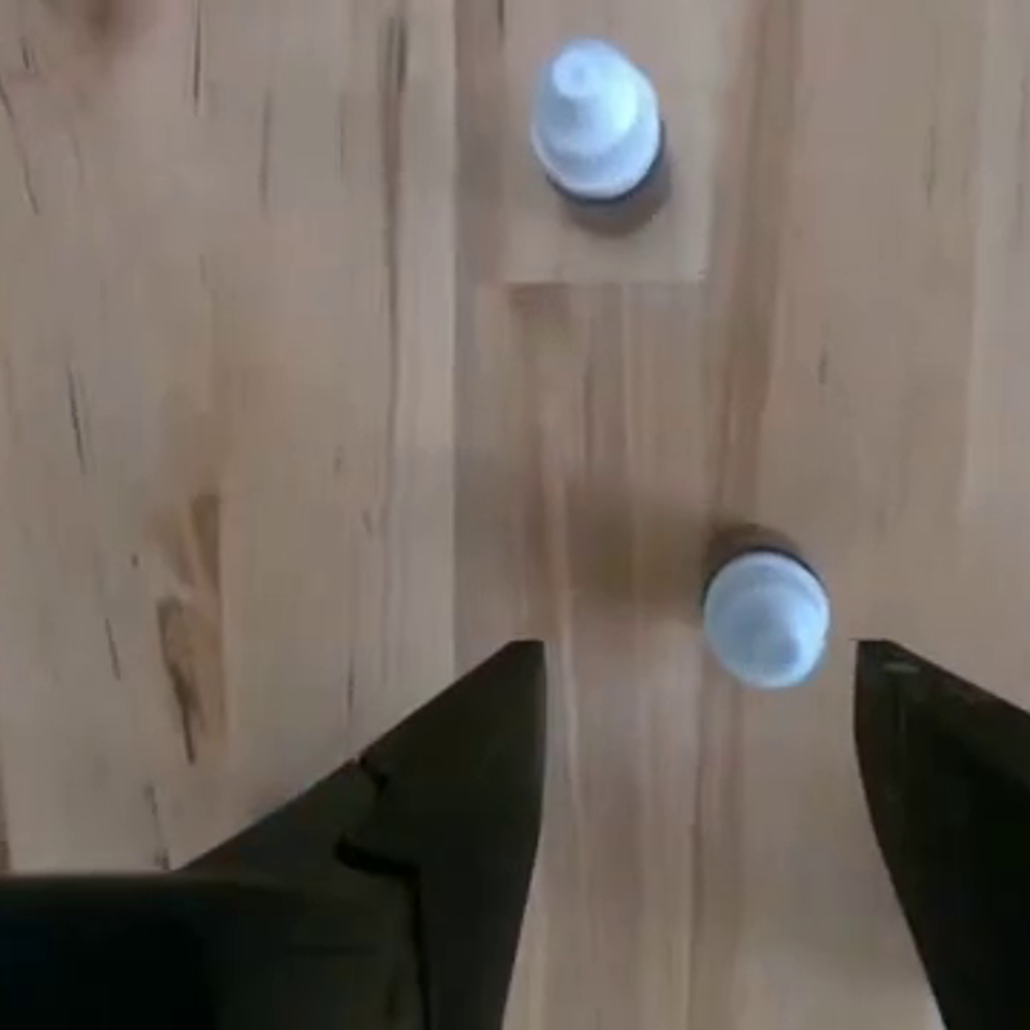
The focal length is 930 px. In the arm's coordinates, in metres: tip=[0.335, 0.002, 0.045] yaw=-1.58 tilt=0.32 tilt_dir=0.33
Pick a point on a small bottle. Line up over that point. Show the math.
Small bottle: at (596, 124)
Where the gripper would land: (714, 637)
Offset right in the image ~ -0.015 m
Offset up in the image ~ 0.067 m
Image right, in the arm's axes = (cos(yaw), sin(yaw)) = (cos(-1.58), sin(-1.58)) = (-0.009, -1.000)
Image up, in the arm's axes = (-sin(yaw), cos(yaw)) = (1.000, -0.009)
Move = offset right * image right + offset up * image up = -0.015 * (-0.009, -1.000) + 0.067 * (1.000, -0.009) = (0.067, 0.014) m
Goal = tip + move = (0.335, 0.002) + (0.067, 0.014) = (0.402, 0.016) m
Distance to move = sqrt(0.067**2 + 0.014**2) = 0.068 m
Lined up before the move (within 0.02 m)? 0.068 >= 0.02, so no
